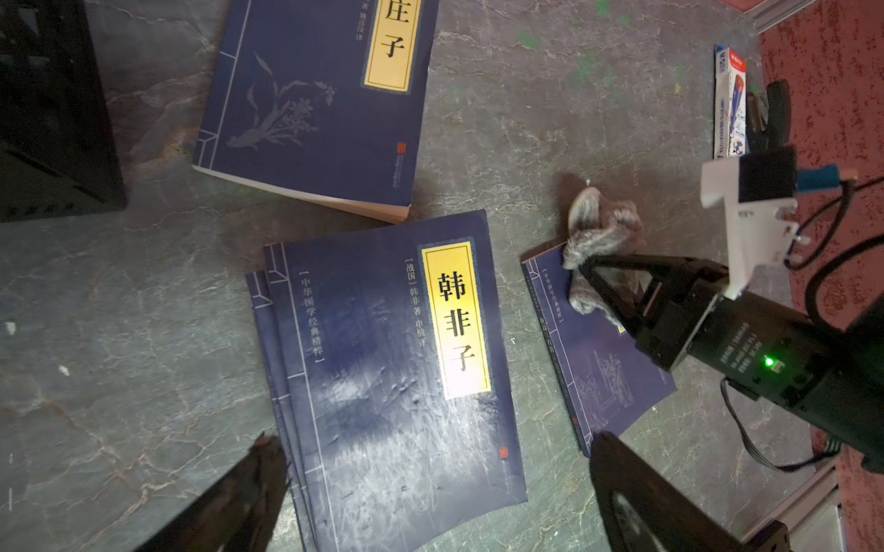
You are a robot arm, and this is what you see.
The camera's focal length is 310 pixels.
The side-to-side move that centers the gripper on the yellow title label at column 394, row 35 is 3.2 centimetres left.
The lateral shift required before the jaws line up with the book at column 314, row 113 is 8.2 centimetres left.
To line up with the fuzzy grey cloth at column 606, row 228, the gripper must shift right.
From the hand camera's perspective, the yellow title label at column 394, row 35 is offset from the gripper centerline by 13.1 centimetres up.
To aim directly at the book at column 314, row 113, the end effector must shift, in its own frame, up.
